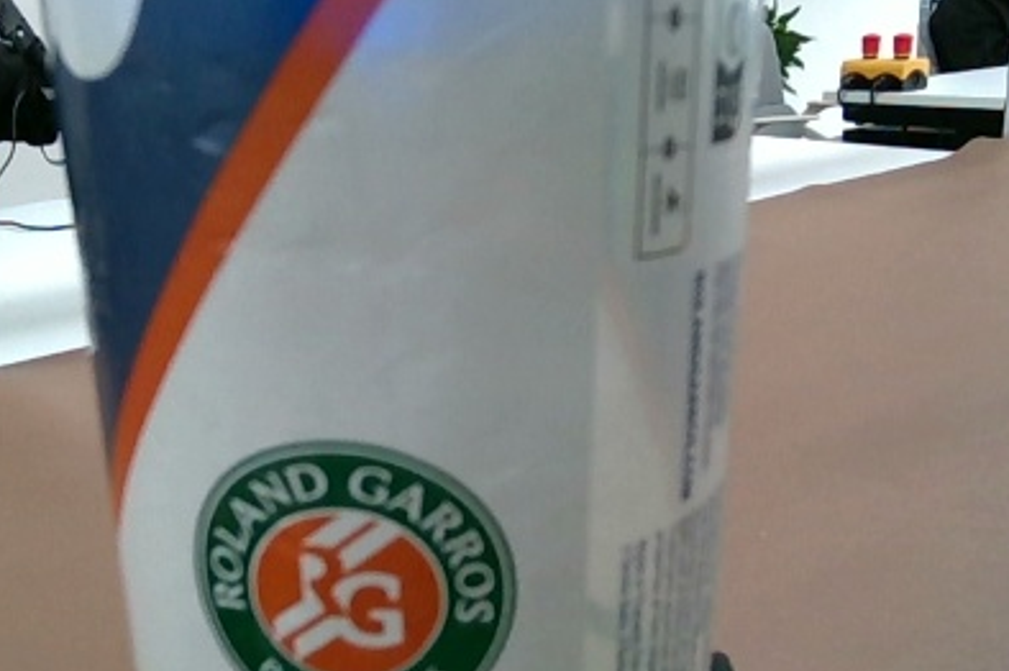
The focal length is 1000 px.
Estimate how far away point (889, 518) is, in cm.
33.6
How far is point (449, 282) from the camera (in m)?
0.083
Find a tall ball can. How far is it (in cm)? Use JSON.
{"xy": [405, 19], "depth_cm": 7.6}
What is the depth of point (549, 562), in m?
0.092
